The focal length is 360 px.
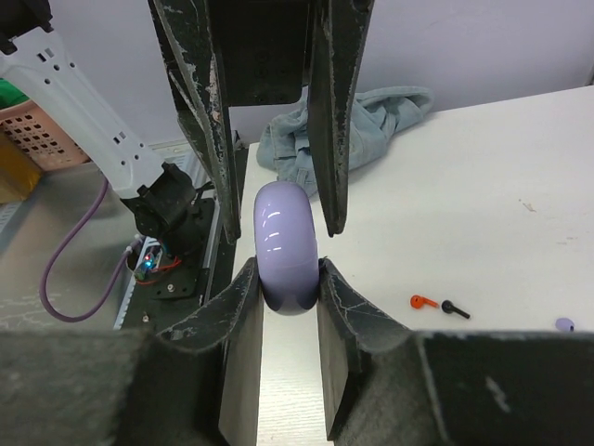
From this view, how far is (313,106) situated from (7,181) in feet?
2.757

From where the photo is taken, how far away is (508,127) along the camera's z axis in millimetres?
620

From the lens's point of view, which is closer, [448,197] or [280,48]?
[280,48]

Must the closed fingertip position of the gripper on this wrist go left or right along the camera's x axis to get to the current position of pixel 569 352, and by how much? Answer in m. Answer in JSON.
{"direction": "right", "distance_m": 0.027}

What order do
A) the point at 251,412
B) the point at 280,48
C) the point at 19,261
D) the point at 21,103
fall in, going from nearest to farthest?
the point at 251,412, the point at 280,48, the point at 19,261, the point at 21,103

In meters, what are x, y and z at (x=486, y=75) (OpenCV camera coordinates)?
(0.366, -0.285, 0.690)

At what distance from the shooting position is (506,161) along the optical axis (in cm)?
57.1

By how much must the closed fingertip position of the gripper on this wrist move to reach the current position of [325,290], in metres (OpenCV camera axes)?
(0.011, 0.003, -0.039)

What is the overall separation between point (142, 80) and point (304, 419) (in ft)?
2.162

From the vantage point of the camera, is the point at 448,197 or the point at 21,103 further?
the point at 21,103

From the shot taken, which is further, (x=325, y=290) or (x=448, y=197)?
(x=448, y=197)

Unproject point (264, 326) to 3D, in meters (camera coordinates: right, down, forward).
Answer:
(-0.041, 0.132, 0.467)

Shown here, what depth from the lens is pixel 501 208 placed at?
0.513m

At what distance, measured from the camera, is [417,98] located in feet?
2.155

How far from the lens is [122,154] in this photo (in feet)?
1.410

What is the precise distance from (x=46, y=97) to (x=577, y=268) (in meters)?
0.629

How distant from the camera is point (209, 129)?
0.121m

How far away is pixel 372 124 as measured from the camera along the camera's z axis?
2.083ft

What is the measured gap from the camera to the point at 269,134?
72.2 centimetres

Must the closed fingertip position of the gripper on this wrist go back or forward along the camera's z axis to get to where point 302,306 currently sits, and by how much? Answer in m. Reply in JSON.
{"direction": "back", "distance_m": 0.029}

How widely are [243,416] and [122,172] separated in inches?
16.42

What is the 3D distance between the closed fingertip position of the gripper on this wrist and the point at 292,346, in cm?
32.2

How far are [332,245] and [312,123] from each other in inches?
14.95

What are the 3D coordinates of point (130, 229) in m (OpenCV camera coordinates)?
(-0.298, 0.010, 0.645)

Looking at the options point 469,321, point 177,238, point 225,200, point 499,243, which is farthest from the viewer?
point 177,238

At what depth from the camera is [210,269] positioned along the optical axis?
1.790ft
